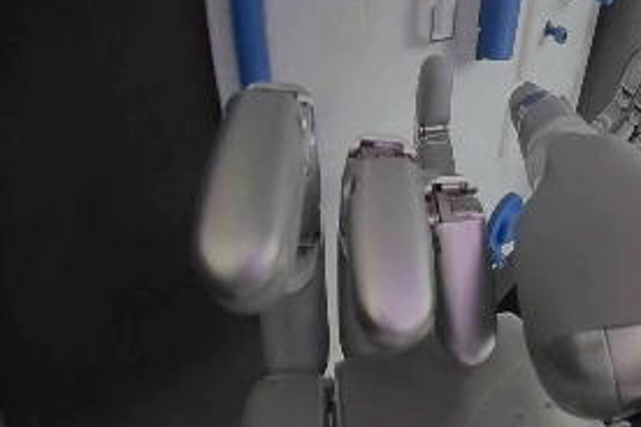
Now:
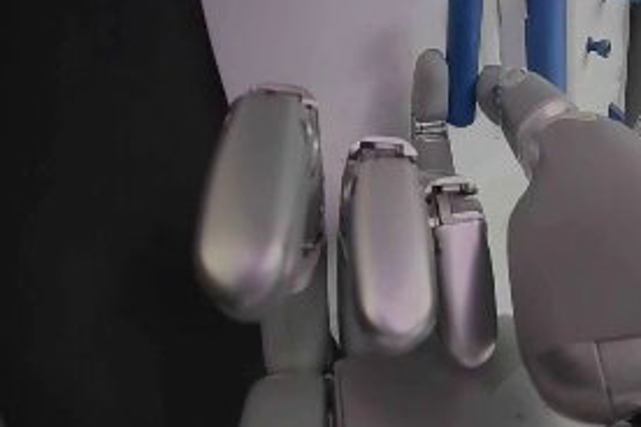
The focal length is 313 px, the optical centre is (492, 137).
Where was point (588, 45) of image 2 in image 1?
[547, 28]
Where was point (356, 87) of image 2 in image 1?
out of view
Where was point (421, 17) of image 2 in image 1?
out of view
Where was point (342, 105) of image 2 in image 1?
out of view
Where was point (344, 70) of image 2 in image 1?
out of view
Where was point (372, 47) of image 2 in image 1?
out of view
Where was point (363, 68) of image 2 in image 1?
out of view
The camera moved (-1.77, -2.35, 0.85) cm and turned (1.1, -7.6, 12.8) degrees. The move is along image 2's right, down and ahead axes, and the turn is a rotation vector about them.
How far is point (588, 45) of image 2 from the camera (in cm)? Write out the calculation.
Same point in image 1: (547, 28)
Lens distortion: too large to triangulate
Depth by eye ~ 28.0 cm
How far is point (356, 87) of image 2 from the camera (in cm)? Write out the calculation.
Same point in image 1: out of view, so can't triangulate
Depth by eye ~ 13.4 cm
